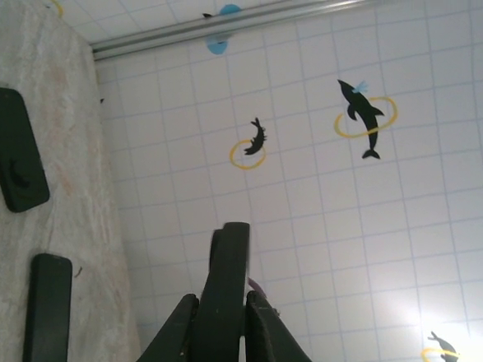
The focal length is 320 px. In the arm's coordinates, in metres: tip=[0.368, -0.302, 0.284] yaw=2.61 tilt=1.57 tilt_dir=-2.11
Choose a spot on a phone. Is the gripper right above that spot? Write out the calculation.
Phone: at (1, 111)
Going straight down, the gripper lands at: (194, 314)
Gap right in the picture ≈ -0.042 m
Gap up in the picture ≈ 0.314 m
Picture right, in the arm's axes = (cos(yaw), sin(yaw)) = (cos(2.61), sin(2.61)) = (-0.862, 0.507)
Picture up, in the arm's axes = (-sin(yaw), cos(yaw)) = (-0.507, -0.862)
Move = gap right × picture right + gap up × picture up = -0.042 × (-0.862, 0.507) + 0.314 × (-0.507, -0.862) = (-0.123, -0.292) m
Target = tip + move = (0.368, -0.302) + (-0.123, -0.292) = (0.245, -0.594) m
Distance to move = √((-0.123)² + (-0.292)²) = 0.317 m
Lined up (within 0.02 m)? 0.317 ≥ 0.02, so no
